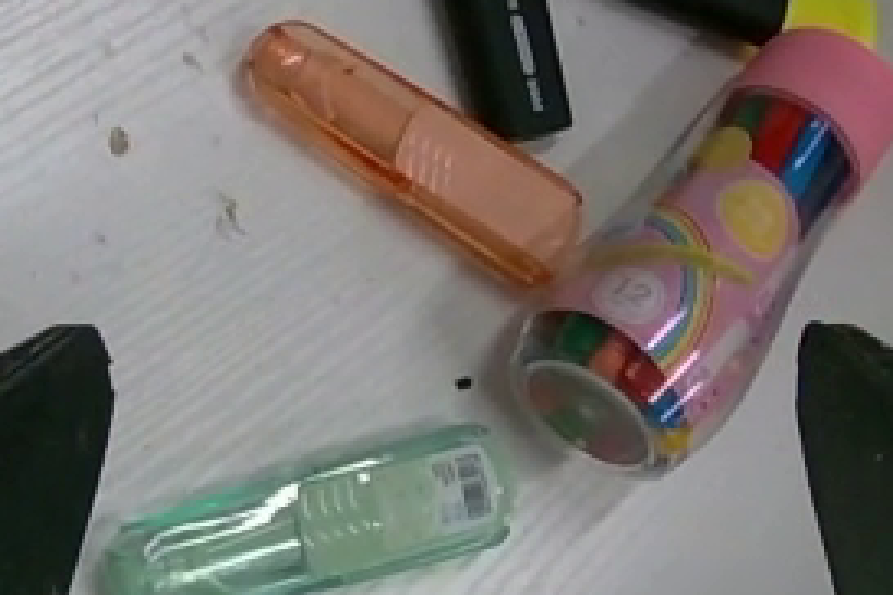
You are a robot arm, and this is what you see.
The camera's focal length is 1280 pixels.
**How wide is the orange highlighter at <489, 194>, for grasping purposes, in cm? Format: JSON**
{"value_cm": 2.4}

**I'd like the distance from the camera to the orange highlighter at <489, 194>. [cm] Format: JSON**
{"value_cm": 28.9}

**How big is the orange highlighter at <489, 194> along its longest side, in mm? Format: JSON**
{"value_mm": 83}

